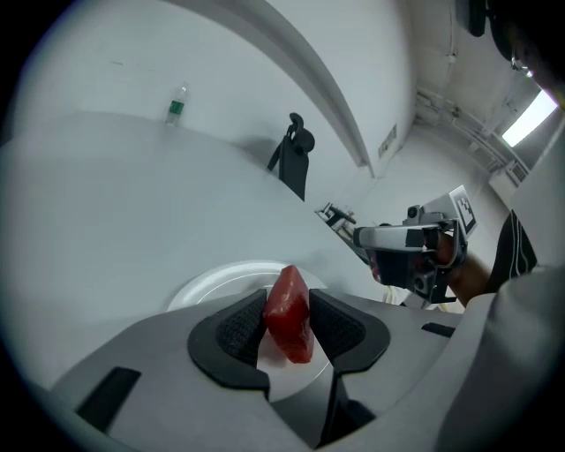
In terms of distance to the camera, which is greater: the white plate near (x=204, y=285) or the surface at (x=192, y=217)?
the surface at (x=192, y=217)
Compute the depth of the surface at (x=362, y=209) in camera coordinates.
2354 millimeters
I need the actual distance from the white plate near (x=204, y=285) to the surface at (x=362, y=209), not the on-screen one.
2755 millimeters
